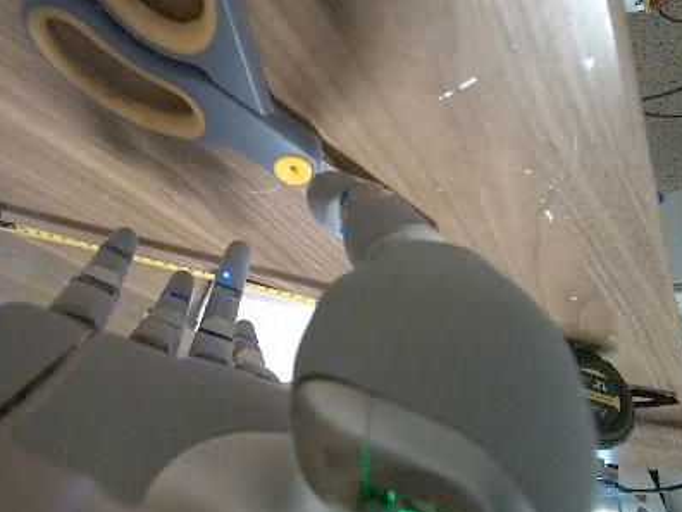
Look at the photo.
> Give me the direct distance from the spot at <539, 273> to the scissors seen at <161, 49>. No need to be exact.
9 inches
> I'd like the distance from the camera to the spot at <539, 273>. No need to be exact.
Estimated at 9 inches.
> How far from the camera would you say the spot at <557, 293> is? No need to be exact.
10 inches or so.
